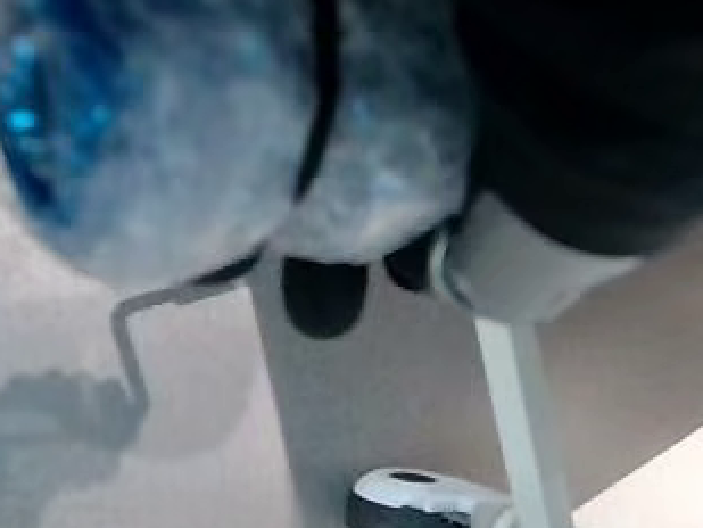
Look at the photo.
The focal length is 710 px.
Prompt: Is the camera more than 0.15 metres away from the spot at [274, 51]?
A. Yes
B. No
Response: B

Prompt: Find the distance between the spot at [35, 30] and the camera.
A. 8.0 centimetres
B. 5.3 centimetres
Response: A

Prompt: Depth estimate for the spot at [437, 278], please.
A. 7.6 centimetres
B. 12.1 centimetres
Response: B

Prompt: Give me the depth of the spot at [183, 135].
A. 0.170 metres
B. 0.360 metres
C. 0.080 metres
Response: C

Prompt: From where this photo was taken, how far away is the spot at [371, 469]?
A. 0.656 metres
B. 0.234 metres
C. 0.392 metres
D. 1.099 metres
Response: A

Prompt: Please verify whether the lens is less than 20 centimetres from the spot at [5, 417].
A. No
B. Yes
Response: A

